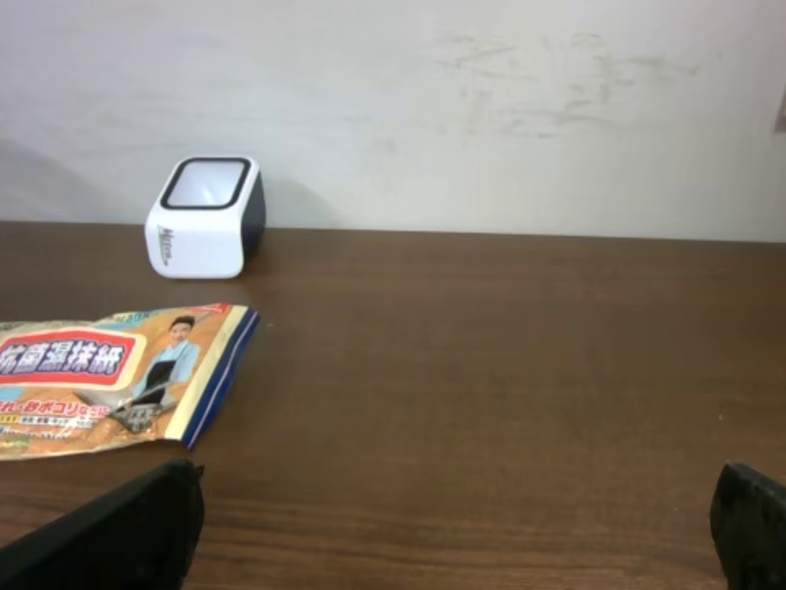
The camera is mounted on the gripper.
What is the depth gap between the gripper fingertips and the packet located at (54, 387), along the approach direction only (cm)? Number only.
Answer: 19.9
Is the packet on the gripper's right or left side?
Answer: left
